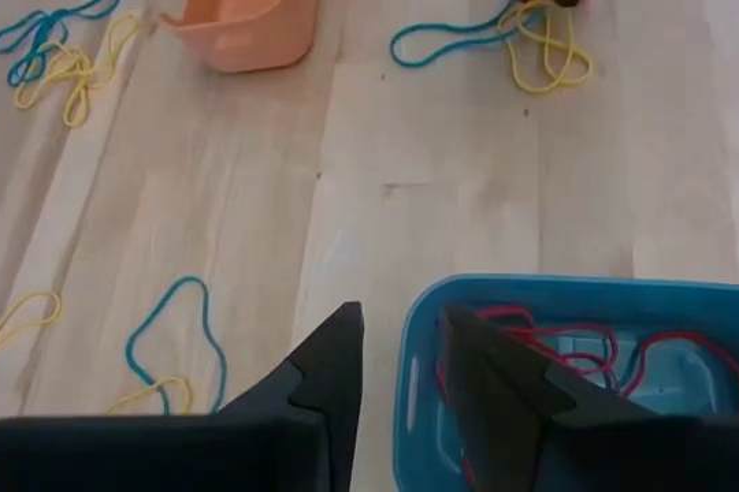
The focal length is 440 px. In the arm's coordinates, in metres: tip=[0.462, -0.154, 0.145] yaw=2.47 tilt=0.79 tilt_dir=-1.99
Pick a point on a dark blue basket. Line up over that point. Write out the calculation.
Dark blue basket: at (686, 308)
Spot straight below the gripper: (442, 385)
Offset right in the picture ≈ 0.108 m
Offset up in the picture ≈ 0.025 m
Picture right, in the arm's axes = (cos(yaw), sin(yaw)) = (cos(2.47), sin(2.47)) = (-0.783, 0.622)
Picture up, in the arm's axes = (-sin(yaw), cos(yaw)) = (-0.622, -0.783)
Move = offset right × picture right + offset up × picture up = 0.108 × (-0.783, 0.622) + 0.025 × (-0.622, -0.783) = (-0.100, 0.048) m
Goal = tip + move = (0.462, -0.154) + (-0.100, 0.048) = (0.362, -0.106) m
Length of the move = √((-0.100)² + 0.048²) = 0.111 m
Lined up already (within 0.02 m)? 0.111 ≥ 0.02, so no
